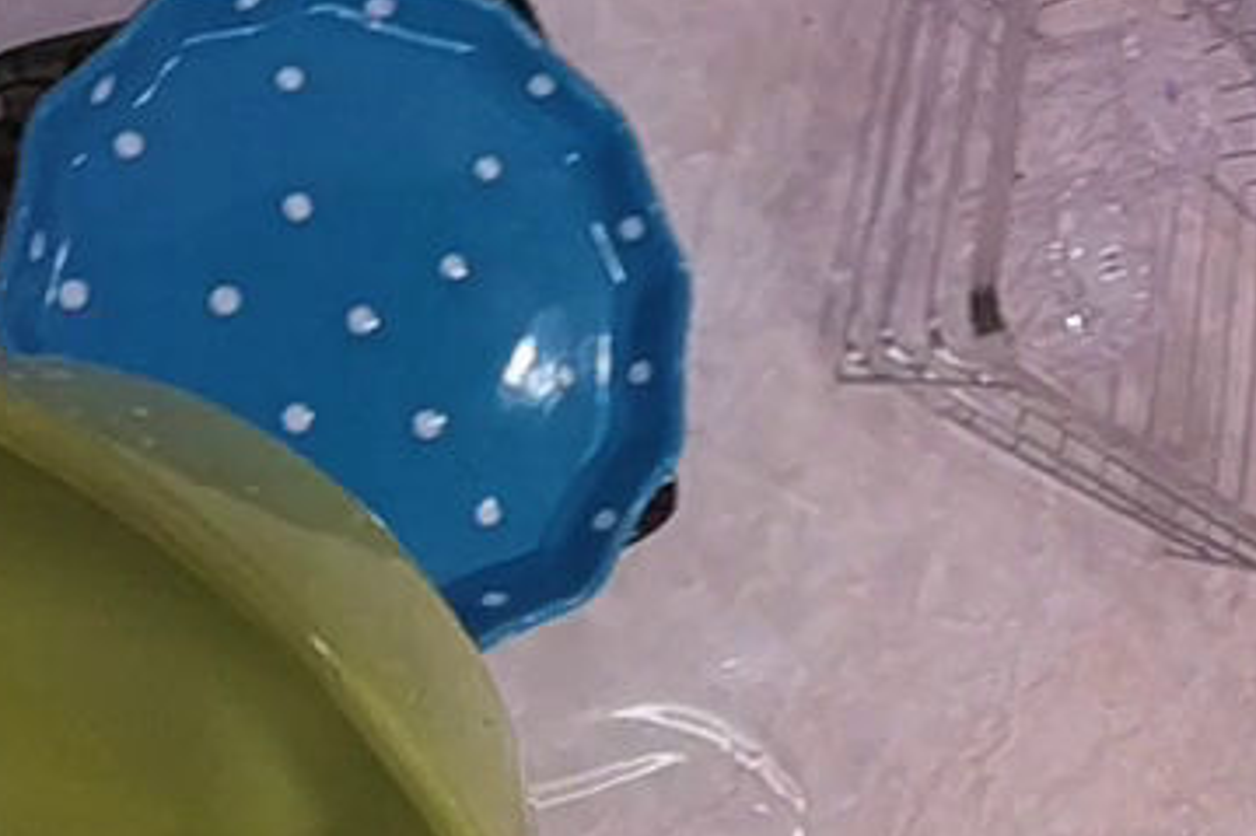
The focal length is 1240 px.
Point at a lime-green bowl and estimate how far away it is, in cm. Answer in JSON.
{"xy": [40, 771], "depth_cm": 13.9}
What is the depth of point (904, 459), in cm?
48.0
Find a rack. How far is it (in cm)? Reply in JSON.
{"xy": [1121, 250], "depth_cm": 56.8}
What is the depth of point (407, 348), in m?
0.335
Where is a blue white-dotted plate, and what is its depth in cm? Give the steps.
Position in the image: (320, 197)
Endpoints: (81, 71), (680, 439)
Size in pixels = √((680 − 81)² + (439 − 71)²) = 703 px
Physical size ≈ 19.3 cm
Depth = focal length × physical size / size in pixels = 1240 × 19.3 / 703 = 34.0 cm
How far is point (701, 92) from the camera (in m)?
0.466
